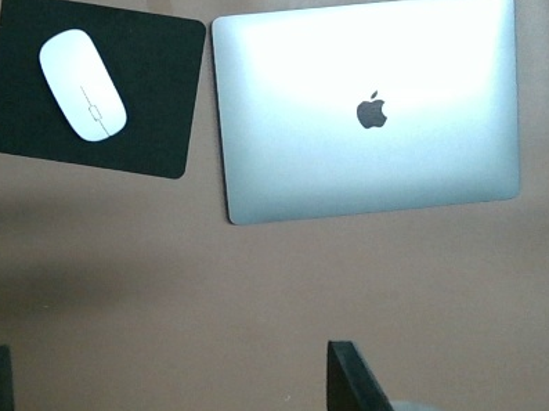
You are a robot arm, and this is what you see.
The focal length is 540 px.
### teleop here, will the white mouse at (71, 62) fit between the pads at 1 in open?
nope

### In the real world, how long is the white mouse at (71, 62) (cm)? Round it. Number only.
11

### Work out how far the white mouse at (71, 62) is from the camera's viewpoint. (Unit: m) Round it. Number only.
0.52

